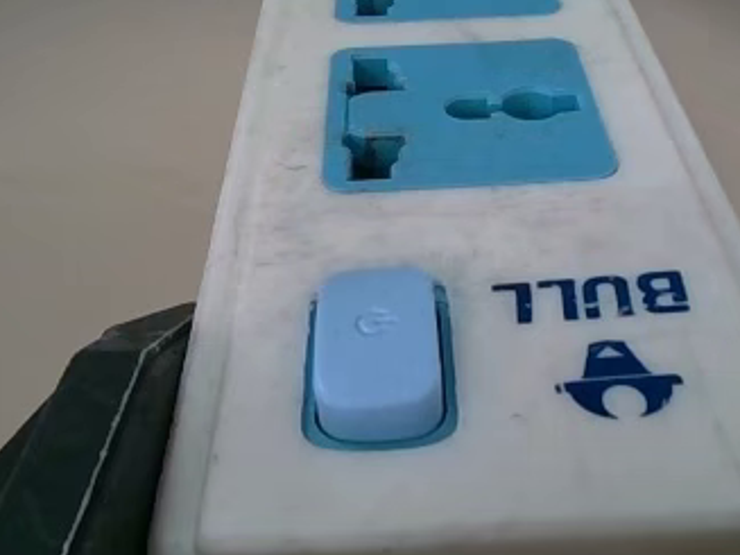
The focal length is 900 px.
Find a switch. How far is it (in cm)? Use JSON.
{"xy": [376, 383], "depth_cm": 7.0}
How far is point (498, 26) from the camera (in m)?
0.124
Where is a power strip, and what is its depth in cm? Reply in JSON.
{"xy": [512, 451], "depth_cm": 6.9}
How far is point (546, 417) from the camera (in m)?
0.071
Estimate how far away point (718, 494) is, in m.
0.066
